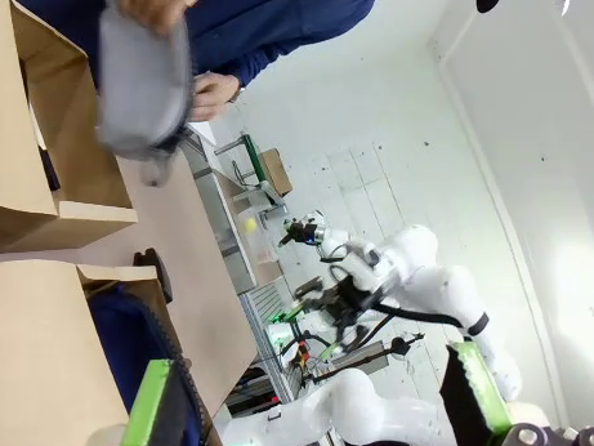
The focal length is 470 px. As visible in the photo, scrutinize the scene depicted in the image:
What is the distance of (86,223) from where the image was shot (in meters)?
0.425

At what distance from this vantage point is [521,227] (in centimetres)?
328.2

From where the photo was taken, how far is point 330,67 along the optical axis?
11.633 feet

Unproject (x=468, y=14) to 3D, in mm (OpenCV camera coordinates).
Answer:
(1196, -1461, 2903)

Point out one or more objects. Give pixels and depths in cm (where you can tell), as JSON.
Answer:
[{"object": "pale grey-blue zip pouch", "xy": [143, 87]}, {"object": "navy zip pouch", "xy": [126, 335], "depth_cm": 45.3}]

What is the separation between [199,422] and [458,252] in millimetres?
3290

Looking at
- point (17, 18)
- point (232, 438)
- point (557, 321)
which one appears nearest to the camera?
point (17, 18)

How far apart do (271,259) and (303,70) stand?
1.638 metres

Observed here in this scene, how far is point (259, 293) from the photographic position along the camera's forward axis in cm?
223.6

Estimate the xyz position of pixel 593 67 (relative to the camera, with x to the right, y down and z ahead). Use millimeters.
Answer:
(1524, -813, 1981)

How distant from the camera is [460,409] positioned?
0.117m

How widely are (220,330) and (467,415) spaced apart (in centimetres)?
89.9

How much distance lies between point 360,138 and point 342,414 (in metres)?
2.786

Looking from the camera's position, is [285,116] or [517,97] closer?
[517,97]

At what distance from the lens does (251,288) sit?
84.45 inches

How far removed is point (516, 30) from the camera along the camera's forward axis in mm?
2489

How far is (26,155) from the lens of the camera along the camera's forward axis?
324 millimetres

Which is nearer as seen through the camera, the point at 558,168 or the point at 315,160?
the point at 558,168
